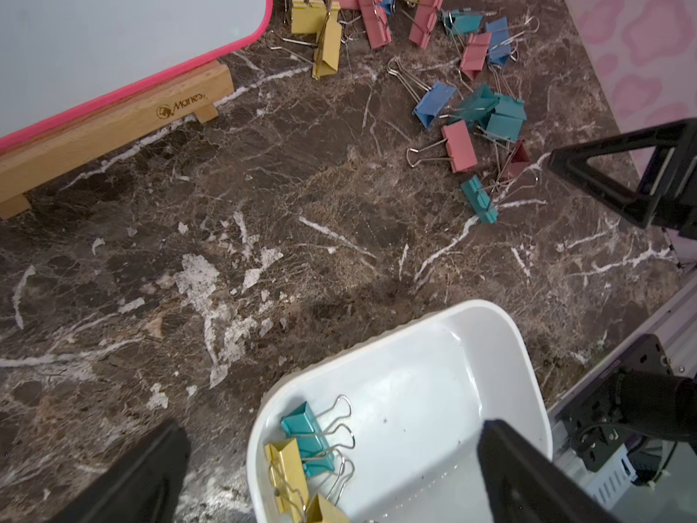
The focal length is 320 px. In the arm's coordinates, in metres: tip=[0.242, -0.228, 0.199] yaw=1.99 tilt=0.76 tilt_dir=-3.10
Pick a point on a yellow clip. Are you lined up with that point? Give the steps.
Yellow clip: at (282, 454)
Going straight down, the gripper lands at: (261, 370)
Gap right in the image ≈ 0.014 m
Gap up in the image ≈ -0.054 m
Image right, in the arm's axes = (cos(yaw), sin(yaw)) = (cos(1.99), sin(1.99)) = (-0.407, 0.913)
Image up, in the arm's axes = (-sin(yaw), cos(yaw)) = (-0.913, -0.407)
Move = gap right × image right + gap up × image up = 0.014 × (-0.407, 0.913) + (-0.054) × (-0.913, -0.407) = (0.044, 0.035) m
Goal = tip + move = (0.242, -0.228) + (0.044, 0.035) = (0.286, -0.193) m
Length of the move = √(0.044² + 0.035²) = 0.056 m
Lined up (within 0.02 m)? 0.056 ≥ 0.02, so no
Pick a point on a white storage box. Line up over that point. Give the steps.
White storage box: at (442, 376)
Going straight down, the gripper lands at: (261, 370)
Gap right in the image ≈ 0.179 m
Gap up in the image ≈ -0.012 m
Image right, in the arm's axes = (cos(yaw), sin(yaw)) = (cos(1.99), sin(1.99)) = (-0.407, 0.913)
Image up, in the arm's axes = (-sin(yaw), cos(yaw)) = (-0.913, -0.407)
Move = gap right × image right + gap up × image up = 0.179 × (-0.407, 0.913) + (-0.012) × (-0.913, -0.407) = (-0.062, 0.168) m
Goal = tip + move = (0.242, -0.228) + (-0.062, 0.168) = (0.180, -0.060) m
Length of the move = √((-0.062)² + 0.168²) = 0.179 m
Already lined up (within 0.02 m)? 0.179 ≥ 0.02, so no
